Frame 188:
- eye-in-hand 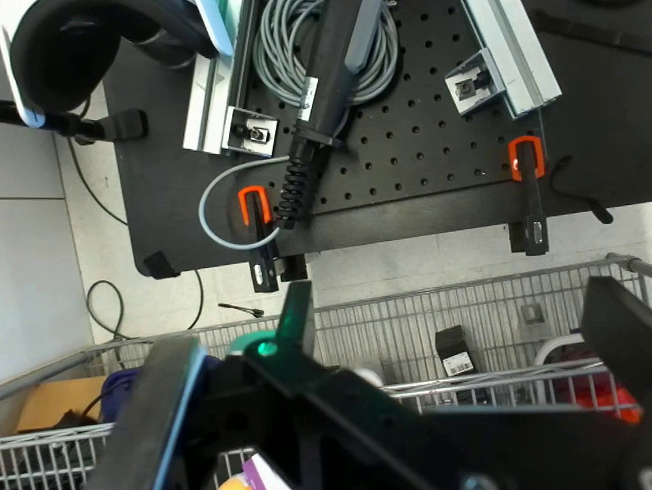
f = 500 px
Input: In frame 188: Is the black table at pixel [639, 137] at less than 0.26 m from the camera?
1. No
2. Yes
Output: 1. No
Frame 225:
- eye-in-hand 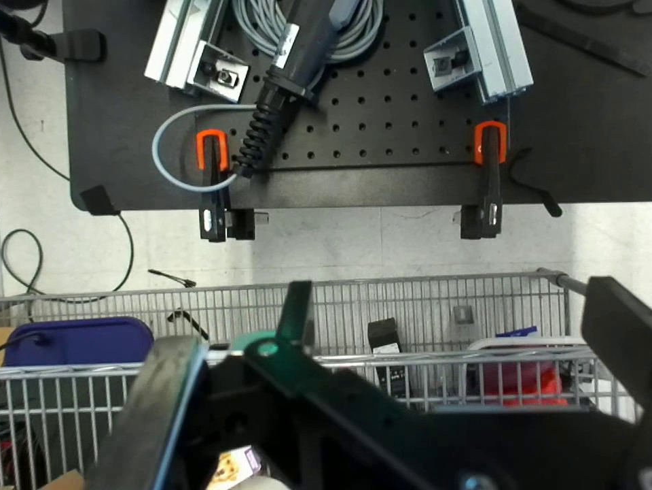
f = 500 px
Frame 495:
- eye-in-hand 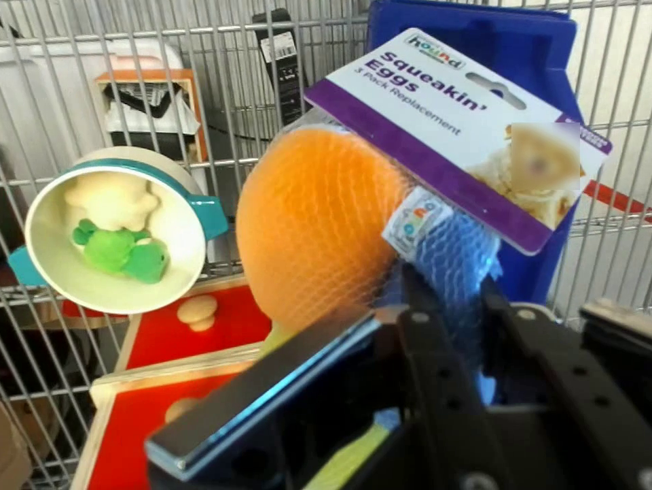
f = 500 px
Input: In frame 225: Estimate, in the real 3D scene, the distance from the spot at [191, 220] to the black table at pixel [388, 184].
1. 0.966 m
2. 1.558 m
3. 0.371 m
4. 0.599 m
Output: 1. 0.966 m
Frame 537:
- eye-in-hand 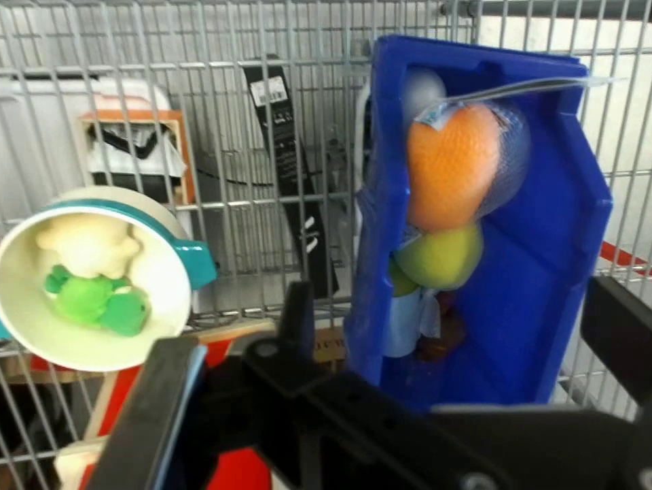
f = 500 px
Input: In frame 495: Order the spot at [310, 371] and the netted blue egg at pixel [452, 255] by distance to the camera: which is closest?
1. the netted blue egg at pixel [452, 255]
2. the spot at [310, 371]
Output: 2. the spot at [310, 371]
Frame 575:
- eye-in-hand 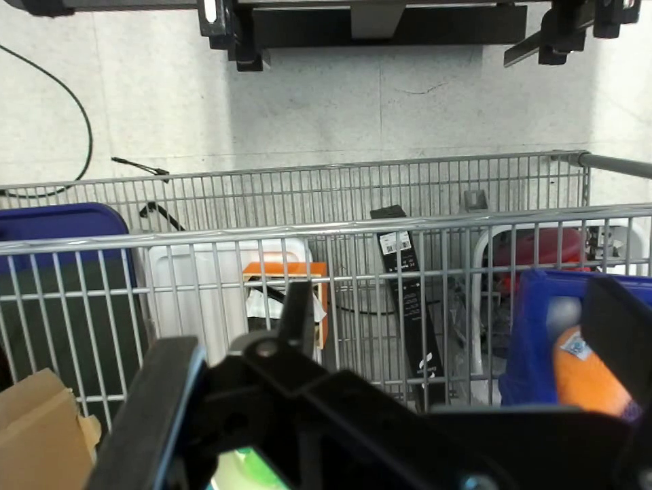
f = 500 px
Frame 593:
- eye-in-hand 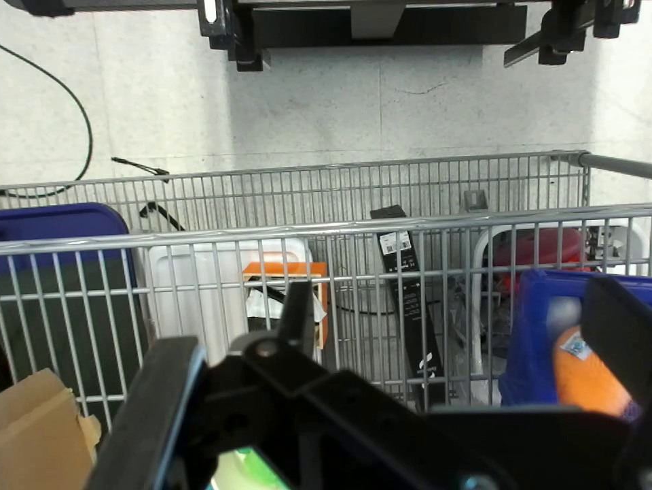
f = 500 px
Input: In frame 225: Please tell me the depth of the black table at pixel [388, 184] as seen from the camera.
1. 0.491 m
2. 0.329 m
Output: 1. 0.491 m
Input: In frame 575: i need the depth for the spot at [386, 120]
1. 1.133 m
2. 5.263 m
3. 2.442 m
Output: 1. 1.133 m
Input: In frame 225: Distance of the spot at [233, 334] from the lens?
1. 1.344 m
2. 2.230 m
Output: 1. 1.344 m
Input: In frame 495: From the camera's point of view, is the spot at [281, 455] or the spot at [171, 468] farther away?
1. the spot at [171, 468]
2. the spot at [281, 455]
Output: 2. the spot at [281, 455]
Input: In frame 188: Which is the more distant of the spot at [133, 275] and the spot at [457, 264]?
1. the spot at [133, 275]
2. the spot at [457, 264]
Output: 1. the spot at [133, 275]
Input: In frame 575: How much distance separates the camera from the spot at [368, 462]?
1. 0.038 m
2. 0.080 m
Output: 2. 0.080 m
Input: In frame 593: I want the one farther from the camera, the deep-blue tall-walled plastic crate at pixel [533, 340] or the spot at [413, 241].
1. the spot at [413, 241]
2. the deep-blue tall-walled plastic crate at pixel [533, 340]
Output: 1. the spot at [413, 241]
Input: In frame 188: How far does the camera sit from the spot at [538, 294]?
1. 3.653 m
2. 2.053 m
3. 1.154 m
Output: 3. 1.154 m
